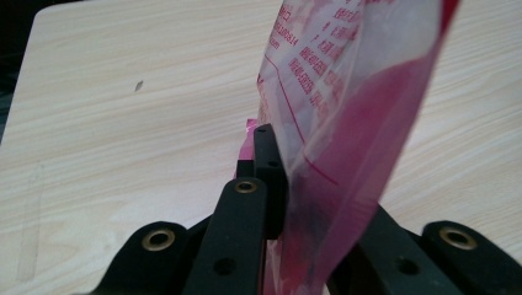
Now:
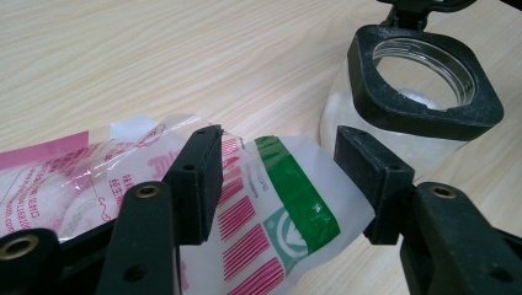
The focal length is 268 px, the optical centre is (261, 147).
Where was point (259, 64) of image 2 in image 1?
[491, 88]
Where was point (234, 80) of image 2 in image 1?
[469, 100]
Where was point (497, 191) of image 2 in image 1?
out of view
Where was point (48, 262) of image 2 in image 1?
on the gripper
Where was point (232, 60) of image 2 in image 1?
[461, 81]
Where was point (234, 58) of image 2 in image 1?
[463, 79]
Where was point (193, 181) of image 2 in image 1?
on the gripper
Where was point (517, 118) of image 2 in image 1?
out of view
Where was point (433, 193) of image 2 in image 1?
on the gripper
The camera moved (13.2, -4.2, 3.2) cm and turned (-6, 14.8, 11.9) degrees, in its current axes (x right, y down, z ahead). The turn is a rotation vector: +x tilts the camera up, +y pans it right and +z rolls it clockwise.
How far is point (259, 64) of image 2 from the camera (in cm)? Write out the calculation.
In image 1: (491, 88)
Lens distortion: small
Corrected for the turn = (491, 88) rotated by (6, -14.8, -11.9) degrees = (380, 35)
Disparity in x = 380 - 259 = 121 px
Pixels from centre = 380 - 261 = 119 px
Depth = (focal length * move right - pixels from centre * move ahead) / disparity = (268 * 13.2 - 119 * 3.2) / 121 = (3537.6 - 380.8) / 121 = 3156.8 / 121 = 26.1 cm
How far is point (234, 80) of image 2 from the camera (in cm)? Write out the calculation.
In image 1: (469, 100)
Lens distortion: small
Corrected for the turn = (469, 100) rotated by (6, -14.8, -11.9) degrees = (365, 48)
Disparity in x = 365 - 234 = 131 px
Pixels from centre = 365 - 261 = 104 px
Depth = (focal length * move right - pixels from centre * move ahead) / disparity = (268 * 13.2 - 104 * 3.2) / 131 = (3537.6 - 332.8) / 131 = 3204.8 / 131 = 24.5 cm
